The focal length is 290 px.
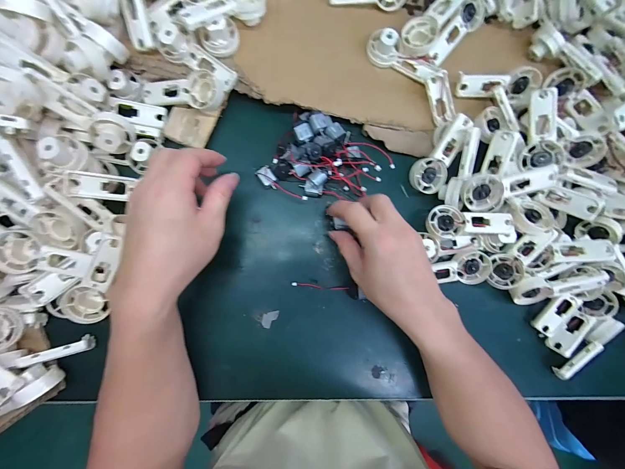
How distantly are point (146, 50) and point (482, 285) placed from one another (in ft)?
1.55

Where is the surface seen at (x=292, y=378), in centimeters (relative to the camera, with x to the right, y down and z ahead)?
(-2.3, 16.3, 32.4)

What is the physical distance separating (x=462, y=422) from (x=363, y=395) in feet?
0.34

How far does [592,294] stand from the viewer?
34.0 centimetres

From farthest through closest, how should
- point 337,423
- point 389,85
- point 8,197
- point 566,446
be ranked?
point 566,446 → point 389,85 → point 337,423 → point 8,197

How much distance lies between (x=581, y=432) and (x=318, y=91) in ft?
2.59

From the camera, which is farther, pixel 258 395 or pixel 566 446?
pixel 566 446

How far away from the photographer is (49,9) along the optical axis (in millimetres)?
271

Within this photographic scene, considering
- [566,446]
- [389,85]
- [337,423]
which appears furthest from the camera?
[566,446]

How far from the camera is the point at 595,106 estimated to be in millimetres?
328

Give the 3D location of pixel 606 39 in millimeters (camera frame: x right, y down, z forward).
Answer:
(356, -236, 347)

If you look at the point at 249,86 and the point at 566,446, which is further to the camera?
the point at 566,446

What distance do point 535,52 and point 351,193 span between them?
29.1 cm

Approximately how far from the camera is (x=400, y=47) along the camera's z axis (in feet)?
1.12

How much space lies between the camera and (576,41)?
0.35m

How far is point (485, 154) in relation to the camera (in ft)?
1.09

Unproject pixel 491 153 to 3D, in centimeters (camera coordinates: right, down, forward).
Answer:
(20.5, -9.2, 32.8)

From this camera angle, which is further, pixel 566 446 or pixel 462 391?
pixel 566 446

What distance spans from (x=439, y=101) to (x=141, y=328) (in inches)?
15.11

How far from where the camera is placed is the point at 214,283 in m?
0.33

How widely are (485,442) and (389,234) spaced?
0.756ft

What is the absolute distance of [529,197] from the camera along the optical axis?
335 millimetres

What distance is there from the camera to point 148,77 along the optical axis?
0.33m
